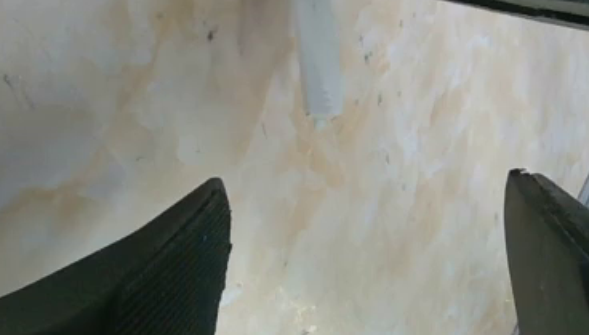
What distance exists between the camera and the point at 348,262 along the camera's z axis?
0.800 ft

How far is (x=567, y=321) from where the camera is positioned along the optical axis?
0.320 feet

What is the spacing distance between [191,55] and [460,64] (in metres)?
0.15

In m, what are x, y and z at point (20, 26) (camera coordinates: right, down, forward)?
(-0.052, -0.027, 0.137)

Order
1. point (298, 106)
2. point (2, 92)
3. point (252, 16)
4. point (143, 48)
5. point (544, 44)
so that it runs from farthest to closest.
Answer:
1. point (544, 44)
2. point (298, 106)
3. point (252, 16)
4. point (143, 48)
5. point (2, 92)

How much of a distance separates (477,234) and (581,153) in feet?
0.57

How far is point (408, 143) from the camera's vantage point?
266 millimetres

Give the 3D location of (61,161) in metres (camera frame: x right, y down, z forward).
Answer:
(-0.048, -0.002, 0.150)

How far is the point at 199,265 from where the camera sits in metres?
0.12

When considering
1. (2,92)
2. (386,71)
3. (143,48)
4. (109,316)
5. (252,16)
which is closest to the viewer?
(109,316)

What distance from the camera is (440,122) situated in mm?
284

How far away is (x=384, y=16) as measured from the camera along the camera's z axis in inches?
9.37

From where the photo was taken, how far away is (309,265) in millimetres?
227

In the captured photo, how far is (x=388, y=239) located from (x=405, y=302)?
3.5cm

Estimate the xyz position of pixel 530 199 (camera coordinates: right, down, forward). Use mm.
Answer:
(43, 6, 124)

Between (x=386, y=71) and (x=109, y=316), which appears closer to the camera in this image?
(x=109, y=316)

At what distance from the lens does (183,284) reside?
11.3 cm

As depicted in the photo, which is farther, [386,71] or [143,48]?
[386,71]

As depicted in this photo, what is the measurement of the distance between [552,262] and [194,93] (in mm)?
100

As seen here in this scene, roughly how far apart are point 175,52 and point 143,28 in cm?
1.1

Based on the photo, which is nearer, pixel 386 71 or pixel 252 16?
pixel 252 16

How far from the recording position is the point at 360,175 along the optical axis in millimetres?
241
